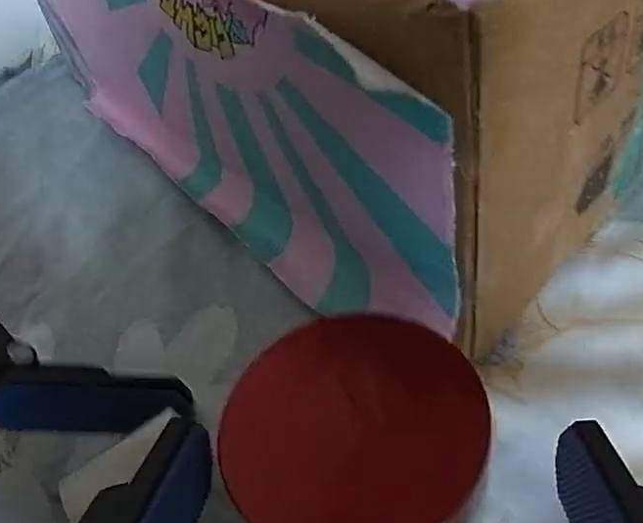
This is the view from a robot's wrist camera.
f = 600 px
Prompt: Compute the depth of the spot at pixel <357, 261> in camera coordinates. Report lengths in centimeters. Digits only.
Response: 15.5

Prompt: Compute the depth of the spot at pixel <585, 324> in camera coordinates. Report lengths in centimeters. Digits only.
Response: 15.7

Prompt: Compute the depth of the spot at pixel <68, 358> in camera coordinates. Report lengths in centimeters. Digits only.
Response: 18.9

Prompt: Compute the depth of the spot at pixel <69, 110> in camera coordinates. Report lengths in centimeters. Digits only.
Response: 29.8

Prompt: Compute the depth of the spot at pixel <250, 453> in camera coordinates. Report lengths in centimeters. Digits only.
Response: 10.9

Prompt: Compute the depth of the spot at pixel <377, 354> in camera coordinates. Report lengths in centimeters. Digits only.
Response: 11.7

